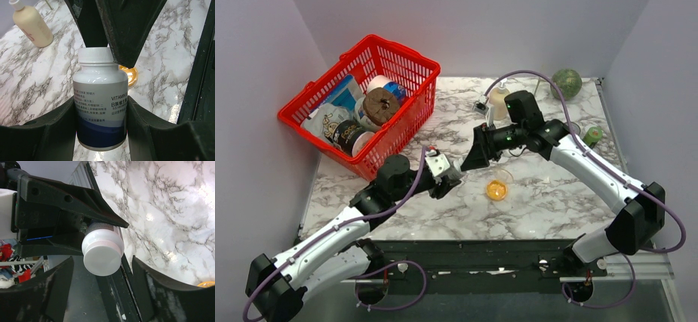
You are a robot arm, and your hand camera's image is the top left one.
Q: Tell me how wide the white pill bottle @ (100, 84) is. I need it in cm.
A: Approx. 4.6 cm
Q: Could you tell me how long the white pill bottle @ (100, 84) is in the real world? I need it in cm.
A: Approx. 8.8 cm
